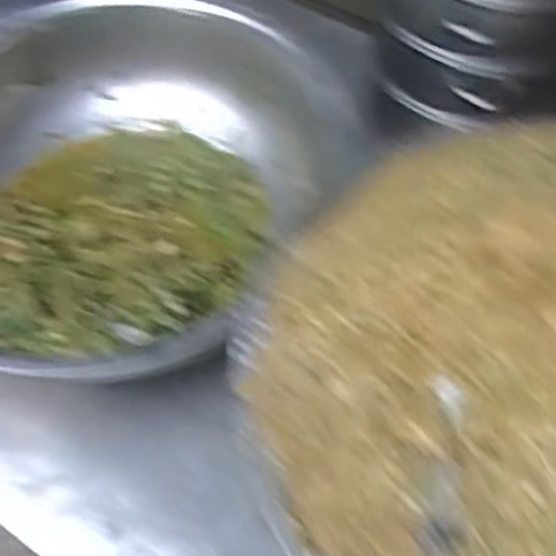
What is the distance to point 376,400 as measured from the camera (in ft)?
1.503

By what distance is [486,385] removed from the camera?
0.451 m

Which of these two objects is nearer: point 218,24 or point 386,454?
point 386,454

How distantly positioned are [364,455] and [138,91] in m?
0.471

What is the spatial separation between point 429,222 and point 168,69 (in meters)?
0.370

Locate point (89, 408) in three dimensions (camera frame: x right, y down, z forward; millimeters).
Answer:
(-142, 98, 630)

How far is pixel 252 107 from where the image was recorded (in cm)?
76.4

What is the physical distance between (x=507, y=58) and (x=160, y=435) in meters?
0.394

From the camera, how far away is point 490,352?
45.8 centimetres

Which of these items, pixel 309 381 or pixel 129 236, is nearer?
pixel 309 381

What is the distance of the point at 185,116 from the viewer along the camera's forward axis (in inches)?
31.18

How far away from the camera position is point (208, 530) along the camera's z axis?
1.903 feet

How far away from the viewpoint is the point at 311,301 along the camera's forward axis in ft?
1.649

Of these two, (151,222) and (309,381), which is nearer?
(309,381)

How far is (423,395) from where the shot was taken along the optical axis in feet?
1.523

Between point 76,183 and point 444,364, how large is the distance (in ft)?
1.414

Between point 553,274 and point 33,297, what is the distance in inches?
15.25

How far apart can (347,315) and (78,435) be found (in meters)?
0.247

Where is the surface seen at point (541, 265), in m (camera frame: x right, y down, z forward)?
(0.134, -0.006, 0.423)

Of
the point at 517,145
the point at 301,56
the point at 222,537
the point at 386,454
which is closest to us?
the point at 386,454

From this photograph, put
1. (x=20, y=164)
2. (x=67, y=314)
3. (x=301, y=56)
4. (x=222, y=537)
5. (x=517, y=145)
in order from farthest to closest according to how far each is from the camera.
(x=20, y=164)
(x=301, y=56)
(x=67, y=314)
(x=222, y=537)
(x=517, y=145)

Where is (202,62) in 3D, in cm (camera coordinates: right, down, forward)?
(-6.9, -19.7, 76.4)

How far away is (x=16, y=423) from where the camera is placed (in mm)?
635
